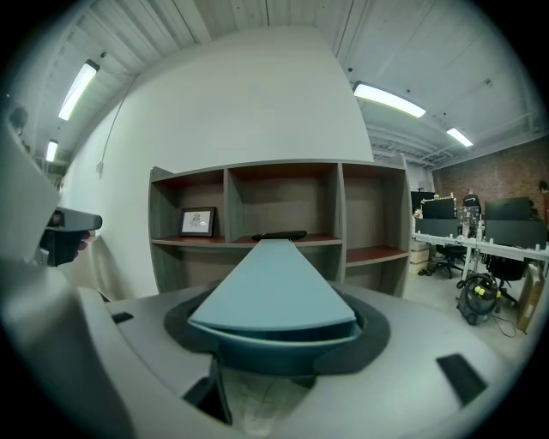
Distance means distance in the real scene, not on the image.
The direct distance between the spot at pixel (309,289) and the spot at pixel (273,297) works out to 25 mm.
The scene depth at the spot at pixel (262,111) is 461 mm.
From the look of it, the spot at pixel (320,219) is 439 mm from the camera.
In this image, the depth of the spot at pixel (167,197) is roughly 423 mm.
